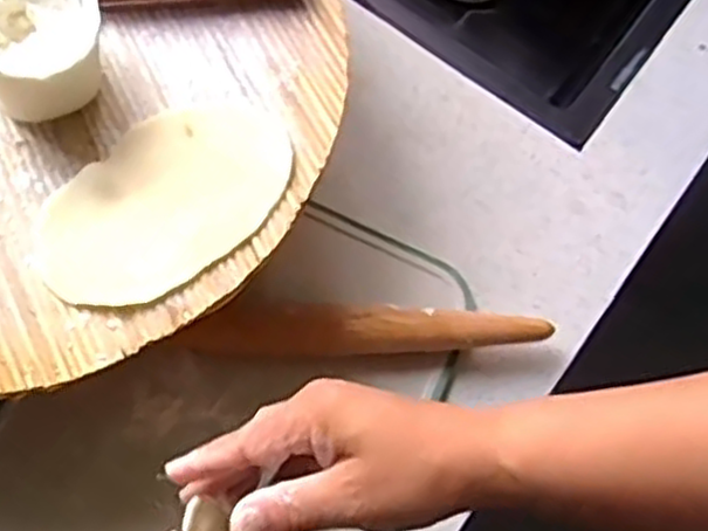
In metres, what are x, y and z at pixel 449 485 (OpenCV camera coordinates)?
(0.038, 0.093, 0.372)

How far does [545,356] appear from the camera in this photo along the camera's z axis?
0.619 meters

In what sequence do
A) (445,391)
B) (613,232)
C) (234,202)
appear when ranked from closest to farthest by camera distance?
(234,202), (445,391), (613,232)

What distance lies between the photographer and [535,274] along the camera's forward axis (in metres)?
0.650

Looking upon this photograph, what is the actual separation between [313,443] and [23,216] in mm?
201

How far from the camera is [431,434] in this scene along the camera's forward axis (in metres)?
0.376

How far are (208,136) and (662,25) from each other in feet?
1.586

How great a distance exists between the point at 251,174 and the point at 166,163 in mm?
48

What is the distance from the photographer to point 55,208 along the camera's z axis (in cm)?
43.8

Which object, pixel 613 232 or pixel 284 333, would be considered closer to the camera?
pixel 284 333

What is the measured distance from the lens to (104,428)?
0.523 meters

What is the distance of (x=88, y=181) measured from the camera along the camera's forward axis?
449 mm

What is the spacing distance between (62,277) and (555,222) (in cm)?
39.0

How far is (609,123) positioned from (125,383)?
0.439m

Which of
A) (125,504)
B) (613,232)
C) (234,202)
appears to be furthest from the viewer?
(613,232)

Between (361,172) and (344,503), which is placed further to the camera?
(361,172)

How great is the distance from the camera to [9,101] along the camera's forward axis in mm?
453

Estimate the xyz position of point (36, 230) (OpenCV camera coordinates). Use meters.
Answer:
(-0.172, -0.019, 0.434)

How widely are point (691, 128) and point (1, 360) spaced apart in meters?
0.577

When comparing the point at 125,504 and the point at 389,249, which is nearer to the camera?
the point at 125,504

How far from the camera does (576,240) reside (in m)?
0.668

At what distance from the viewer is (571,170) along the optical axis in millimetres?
693

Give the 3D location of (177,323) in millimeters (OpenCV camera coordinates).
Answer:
(-93, 31, 433)
